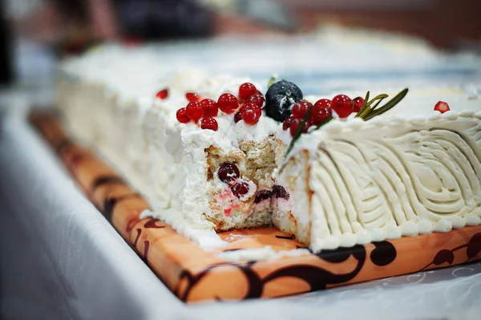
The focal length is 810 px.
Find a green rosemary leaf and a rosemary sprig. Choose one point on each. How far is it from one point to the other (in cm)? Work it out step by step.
Green rosemary leaf: pixel (299, 130), depth ≈ 30.6 cm
Rosemary sprig: pixel (361, 114), depth ≈ 32.0 cm
Difference across the image ≈ 2.7 cm
Depth difference = 32.0 - 30.6 = 1.4 cm
Straight-line distance = √(difference across the image² + depth difference²) = √(2.7² + 1.4²) = 3.0 cm
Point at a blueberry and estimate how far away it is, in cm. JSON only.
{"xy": [281, 99], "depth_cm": 33.0}
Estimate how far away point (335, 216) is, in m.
0.308
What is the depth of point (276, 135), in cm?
32.8
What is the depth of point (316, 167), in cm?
30.3
